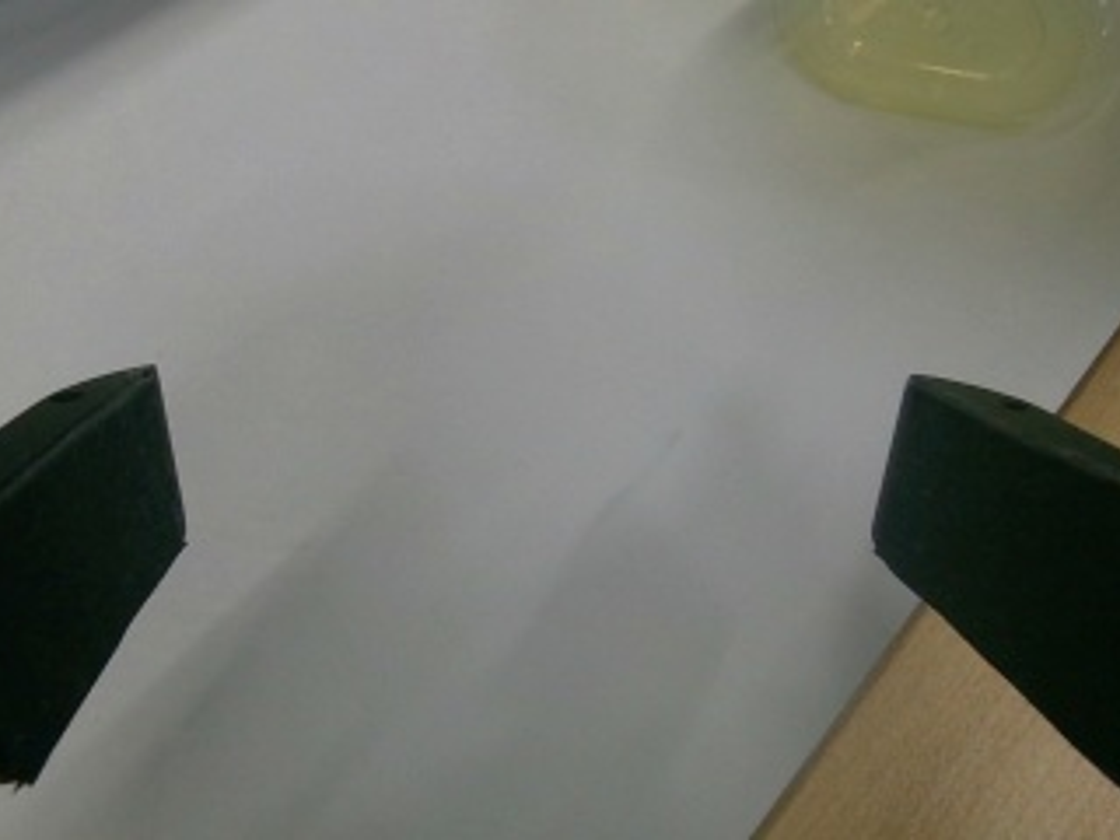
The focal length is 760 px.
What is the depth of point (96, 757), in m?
0.111
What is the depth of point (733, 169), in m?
0.163
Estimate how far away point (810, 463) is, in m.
0.132
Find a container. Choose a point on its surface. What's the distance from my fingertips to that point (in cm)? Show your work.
Where the fingertips would meet: at (544, 434), depth ~ 11.2 cm
Container: at (943, 54), depth ~ 17.9 cm
Forward = object depth - fingertip depth = 17.9 - 11.2 = 6.7 cm
Right of the fingertips ~ 10.1 cm
Down from the fingertips ~ -8.9 cm
Distance = sqrt(forward**2 + right**2 + down**2) = sqrt(6.7**2 + 10.1**2 + (-8.9)**2) = 15.0 cm
